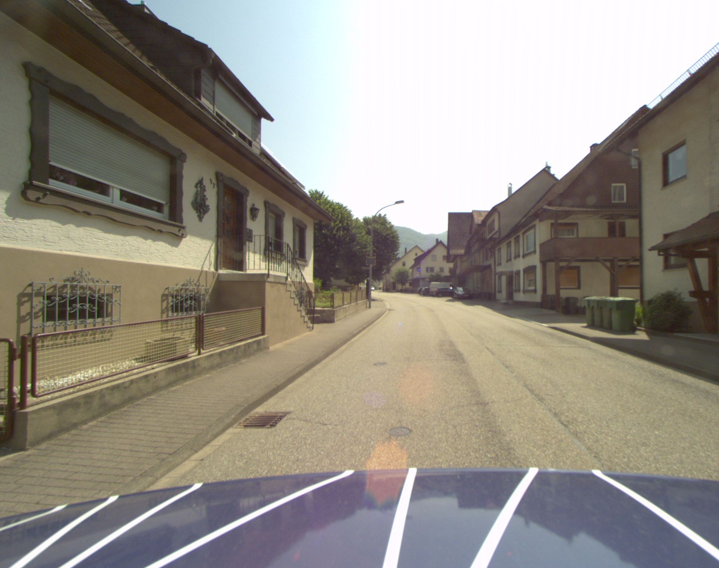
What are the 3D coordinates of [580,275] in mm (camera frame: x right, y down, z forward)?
(13643, -497, 20101)

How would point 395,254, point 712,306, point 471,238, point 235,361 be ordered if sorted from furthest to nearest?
1. point 471,238
2. point 395,254
3. point 712,306
4. point 235,361

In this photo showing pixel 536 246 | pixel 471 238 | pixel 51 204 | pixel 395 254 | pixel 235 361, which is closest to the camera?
pixel 51 204

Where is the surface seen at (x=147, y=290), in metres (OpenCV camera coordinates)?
(-3.54, 0.11, 6.79)

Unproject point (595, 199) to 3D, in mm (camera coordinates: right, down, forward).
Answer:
(14530, -5188, 19976)

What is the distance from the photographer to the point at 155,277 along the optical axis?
698cm

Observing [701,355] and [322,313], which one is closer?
[701,355]

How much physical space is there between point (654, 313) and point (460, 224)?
53.7m

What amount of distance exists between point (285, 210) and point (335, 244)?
66.7 feet

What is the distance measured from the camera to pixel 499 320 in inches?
670

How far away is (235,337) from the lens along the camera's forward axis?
8.74 m

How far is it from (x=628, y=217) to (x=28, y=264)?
23.4m

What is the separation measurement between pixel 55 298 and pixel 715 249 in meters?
12.2

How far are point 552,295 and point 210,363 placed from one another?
20.1 meters

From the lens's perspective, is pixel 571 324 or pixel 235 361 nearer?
pixel 235 361

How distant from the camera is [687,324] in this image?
897 centimetres

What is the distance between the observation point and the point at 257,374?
6892 mm

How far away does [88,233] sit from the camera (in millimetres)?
5798

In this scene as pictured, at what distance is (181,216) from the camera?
7727mm

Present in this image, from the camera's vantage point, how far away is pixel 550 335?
11.8m

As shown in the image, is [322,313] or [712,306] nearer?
[712,306]

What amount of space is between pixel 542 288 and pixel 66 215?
70.6 ft

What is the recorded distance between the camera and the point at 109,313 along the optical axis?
6.04 metres
